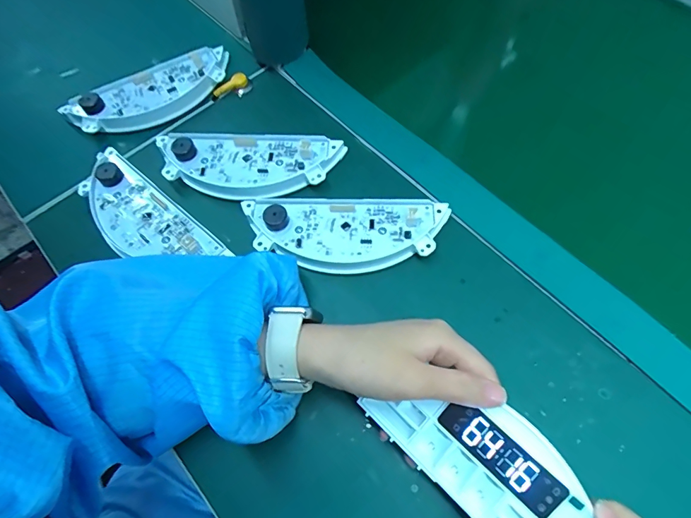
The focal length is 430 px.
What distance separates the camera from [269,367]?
10.57 inches

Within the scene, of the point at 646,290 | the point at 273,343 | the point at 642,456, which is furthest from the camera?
the point at 646,290

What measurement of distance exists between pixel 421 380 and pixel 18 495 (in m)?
0.22

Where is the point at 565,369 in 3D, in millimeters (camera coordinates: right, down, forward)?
(171, 86, 330)

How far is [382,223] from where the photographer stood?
0.37 meters

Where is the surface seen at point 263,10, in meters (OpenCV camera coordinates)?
(-0.083, -0.249, 0.427)

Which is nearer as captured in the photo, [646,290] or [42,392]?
[42,392]

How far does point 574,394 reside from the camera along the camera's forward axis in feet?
1.05

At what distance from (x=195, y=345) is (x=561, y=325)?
28.2cm

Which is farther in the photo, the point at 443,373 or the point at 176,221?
the point at 176,221

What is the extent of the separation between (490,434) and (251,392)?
14.3cm

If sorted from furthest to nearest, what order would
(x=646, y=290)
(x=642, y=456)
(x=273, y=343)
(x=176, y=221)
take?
(x=646, y=290) → (x=176, y=221) → (x=642, y=456) → (x=273, y=343)

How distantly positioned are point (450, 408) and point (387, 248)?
148 millimetres

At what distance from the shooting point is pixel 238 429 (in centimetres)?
24.9

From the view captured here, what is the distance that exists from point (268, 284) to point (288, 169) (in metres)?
0.15

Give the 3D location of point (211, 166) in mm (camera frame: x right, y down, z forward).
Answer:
(-128, -88, 406)

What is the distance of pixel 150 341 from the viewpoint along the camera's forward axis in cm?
27.3

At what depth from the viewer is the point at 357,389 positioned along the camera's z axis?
0.834 feet

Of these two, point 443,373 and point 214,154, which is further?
point 214,154

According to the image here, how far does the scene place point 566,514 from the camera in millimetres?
227

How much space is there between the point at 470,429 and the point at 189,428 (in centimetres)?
18.6

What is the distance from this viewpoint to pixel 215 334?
0.26 metres

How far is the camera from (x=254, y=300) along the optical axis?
26.4cm
